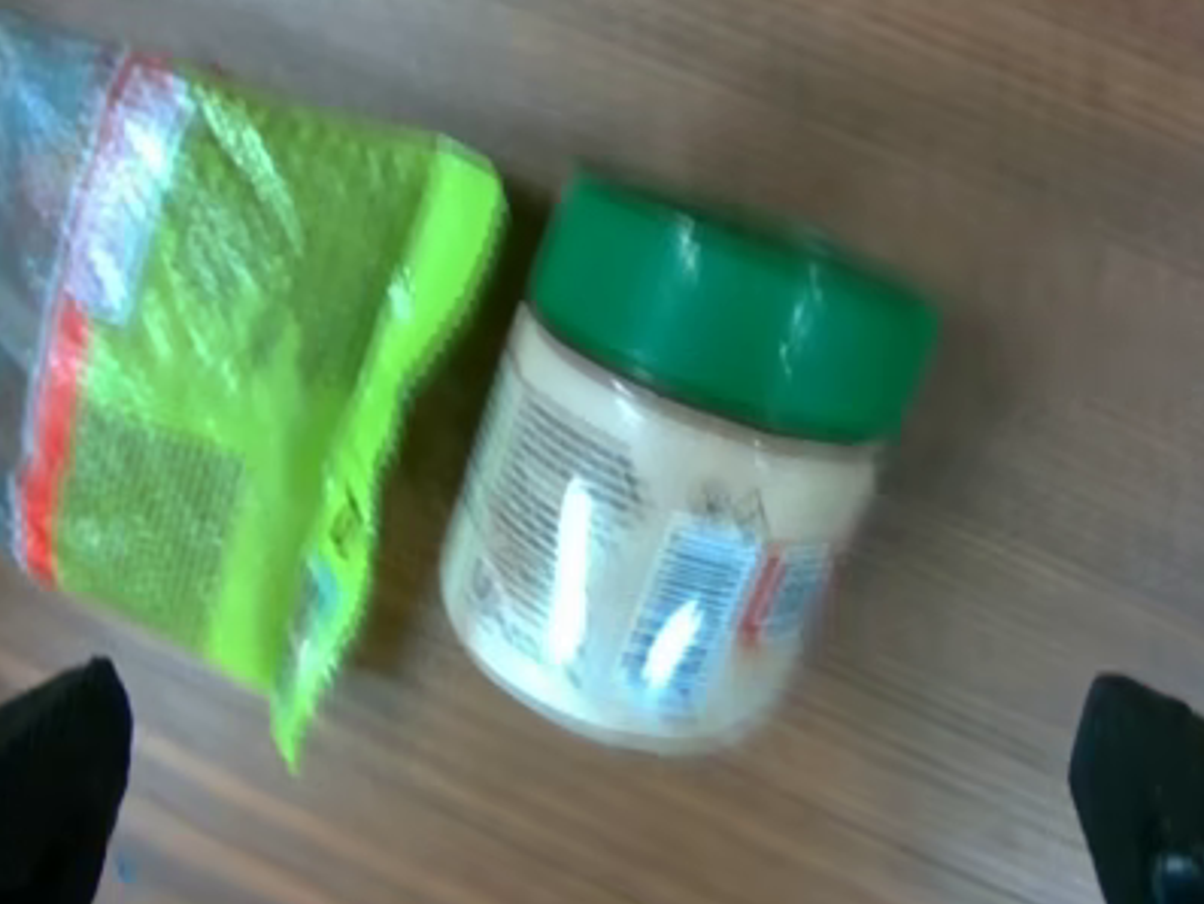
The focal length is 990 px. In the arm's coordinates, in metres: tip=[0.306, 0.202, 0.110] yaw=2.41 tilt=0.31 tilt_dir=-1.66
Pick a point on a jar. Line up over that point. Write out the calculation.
Jar: at (720, 350)
Where the gripper would land: (669, 529)
Error right in the image ≈ 0.006 m
Error up in the image ≈ 0.027 m
Image right, in the arm's axes = (cos(yaw), sin(yaw)) = (cos(2.41), sin(2.41)) = (-0.744, 0.668)
Image up, in the arm's axes = (-sin(yaw), cos(yaw)) = (-0.668, -0.744)
Move = error right × image right + error up × image up = 0.006 × (-0.744, 0.668) + 0.027 × (-0.668, -0.744) = (-0.022, -0.016) m
New position = tip + move = (0.306, 0.202) + (-0.022, -0.016) = (0.284, 0.186) m
Length of the move = √((-0.022)² + (-0.016)²) = 0.027 m
Already lined up (within 0.02 m)? 0.027 ≥ 0.02, so no
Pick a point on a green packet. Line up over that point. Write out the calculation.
Green packet: at (101, 341)
Where the gripper would land: (669, 529)
Error right in the image ≈ -0.124 m
Error up in the image ≈ 0.017 m
Image right, in the arm's axes = (cos(yaw), sin(yaw)) = (cos(2.41), sin(2.41)) = (-0.744, 0.668)
Image up, in the arm's axes = (-sin(yaw), cos(yaw)) = (-0.668, -0.744)
Move = error right × image right + error up × image up = -0.124 × (-0.744, 0.668) + 0.017 × (-0.668, -0.744) = (0.081, -0.095) m
New position = tip + move = (0.306, 0.202) + (0.081, -0.095) = (0.387, 0.107) m
Length of the move = √(0.081² + (-0.095)²) = 0.125 m
Already lined up (within 0.02 m)? 0.125 ≥ 0.02, so no
